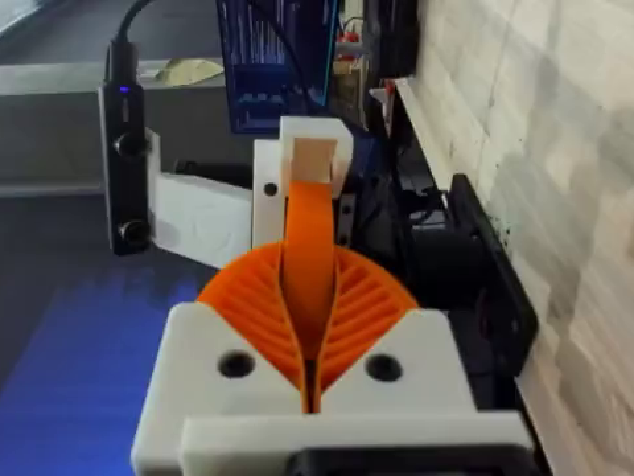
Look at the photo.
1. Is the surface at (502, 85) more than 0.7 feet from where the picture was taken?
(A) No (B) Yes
B
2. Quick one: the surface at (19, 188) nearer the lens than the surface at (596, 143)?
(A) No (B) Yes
A
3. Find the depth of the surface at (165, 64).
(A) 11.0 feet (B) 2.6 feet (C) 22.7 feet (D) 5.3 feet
A
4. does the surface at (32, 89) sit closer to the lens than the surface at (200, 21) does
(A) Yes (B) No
A
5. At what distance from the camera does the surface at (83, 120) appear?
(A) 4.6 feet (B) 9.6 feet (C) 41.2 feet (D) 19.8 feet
B
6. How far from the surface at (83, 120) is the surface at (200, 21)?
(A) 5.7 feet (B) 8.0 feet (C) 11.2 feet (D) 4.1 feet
A
